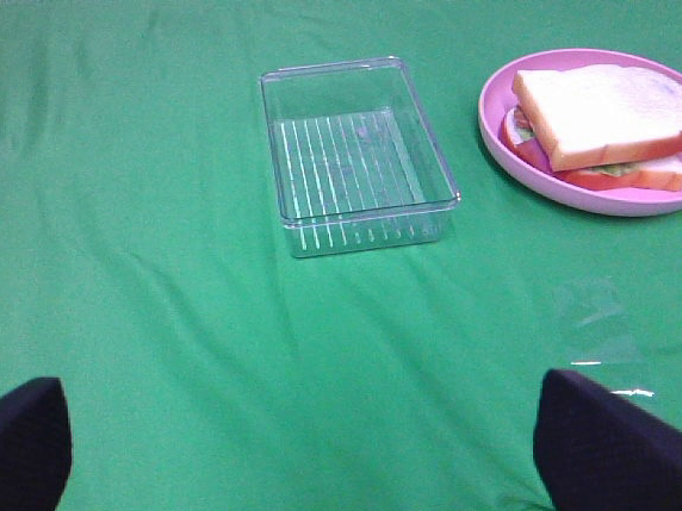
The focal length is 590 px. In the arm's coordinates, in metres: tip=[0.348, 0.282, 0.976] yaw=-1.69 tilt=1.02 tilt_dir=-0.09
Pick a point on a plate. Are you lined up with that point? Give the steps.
Plate: pixel (628, 201)
Where the gripper would land if it went straight down: below the picture
Gap right in the picture ~ 0.238 m
Gap up in the picture ~ 0.257 m
Picture right, in the arm's axes = (cos(yaw), sin(yaw)) = (cos(-1.69), sin(-1.69)) = (-0.119, -0.993)
Picture up, in the arm's axes = (-sin(yaw), cos(yaw)) = (0.993, -0.119)
Move = gap right * picture right + gap up * picture up = 0.238 * (-0.119, -0.993) + 0.257 * (0.993, -0.119) = (0.227, -0.267) m
Goal = tip + move = (0.348, 0.282) + (0.227, -0.267) = (0.575, 0.015) m
Distance to move = sqrt(0.227**2 + (-0.267)**2) = 0.350 m
Lined up (within 0.02 m)? 0.350 >= 0.02, so no
